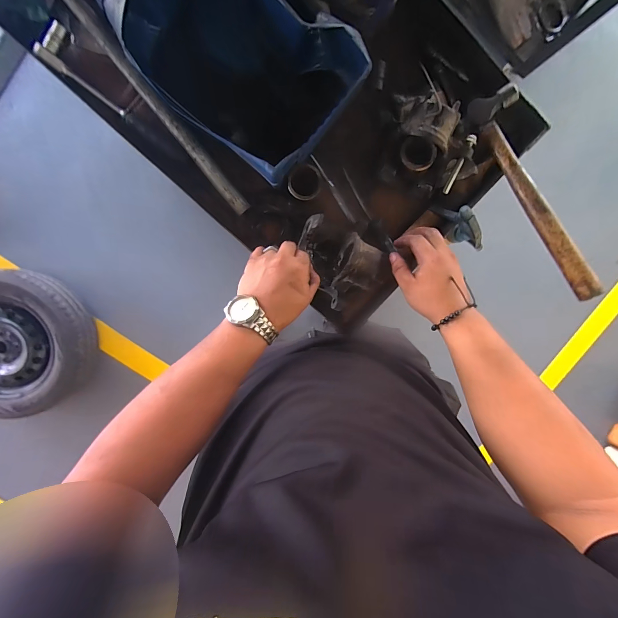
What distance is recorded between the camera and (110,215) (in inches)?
47.78

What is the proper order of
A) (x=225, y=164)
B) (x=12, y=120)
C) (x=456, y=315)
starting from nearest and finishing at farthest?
1. (x=456, y=315)
2. (x=225, y=164)
3. (x=12, y=120)

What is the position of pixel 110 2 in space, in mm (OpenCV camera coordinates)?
(-245, -377, 380)

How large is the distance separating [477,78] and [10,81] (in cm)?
153.6

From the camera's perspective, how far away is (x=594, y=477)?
0.938ft

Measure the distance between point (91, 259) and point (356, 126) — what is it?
1.178m

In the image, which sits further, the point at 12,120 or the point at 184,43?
the point at 12,120

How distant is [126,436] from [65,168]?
51.39 inches

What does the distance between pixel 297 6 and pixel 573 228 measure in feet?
5.604

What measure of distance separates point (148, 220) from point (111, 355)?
592 millimetres

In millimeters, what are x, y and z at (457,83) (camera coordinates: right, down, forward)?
(231, -351, 481)

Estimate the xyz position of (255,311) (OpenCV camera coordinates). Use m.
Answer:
(-0.061, 0.003, 0.357)

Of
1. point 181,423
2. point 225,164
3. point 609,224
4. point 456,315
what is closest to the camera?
point 181,423

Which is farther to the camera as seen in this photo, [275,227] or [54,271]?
[54,271]

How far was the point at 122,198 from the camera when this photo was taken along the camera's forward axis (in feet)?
4.012

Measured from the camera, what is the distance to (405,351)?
0.533 metres

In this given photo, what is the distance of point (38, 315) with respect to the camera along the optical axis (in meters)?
1.089

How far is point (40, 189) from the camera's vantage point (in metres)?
1.179

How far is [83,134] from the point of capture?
3.740 feet

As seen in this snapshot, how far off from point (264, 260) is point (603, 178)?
1.678 m

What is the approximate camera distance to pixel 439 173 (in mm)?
479

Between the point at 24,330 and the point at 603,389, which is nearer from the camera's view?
the point at 24,330

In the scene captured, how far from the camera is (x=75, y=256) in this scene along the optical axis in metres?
1.172
